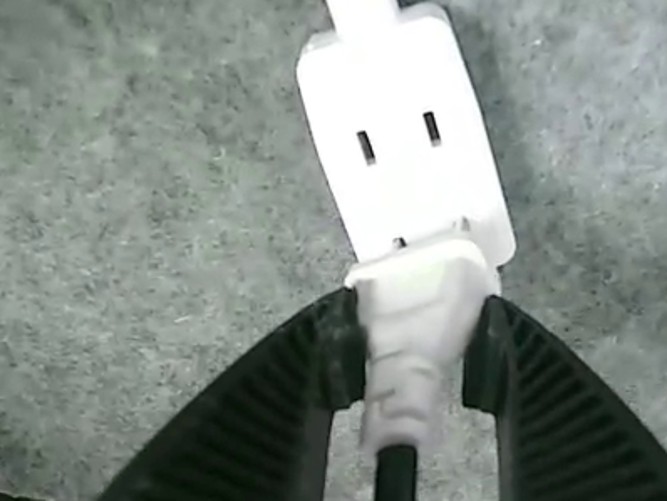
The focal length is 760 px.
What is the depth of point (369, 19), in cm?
13.1
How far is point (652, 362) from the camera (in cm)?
17.6
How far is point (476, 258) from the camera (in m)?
0.130
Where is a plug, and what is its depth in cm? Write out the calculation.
Location: (414, 320)
Edge pixels: (419, 243), (434, 419)
Size in pixels = sqrt((434 - 419)^2 + (419 - 243)^2) = 177 px
Actual size ≈ 2.9 cm
Distance from the camera = focal length * actual size / size in pixels = 760 * 2.9 / 177 = 12.5 cm
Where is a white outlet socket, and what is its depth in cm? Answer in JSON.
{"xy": [398, 141], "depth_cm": 13.7}
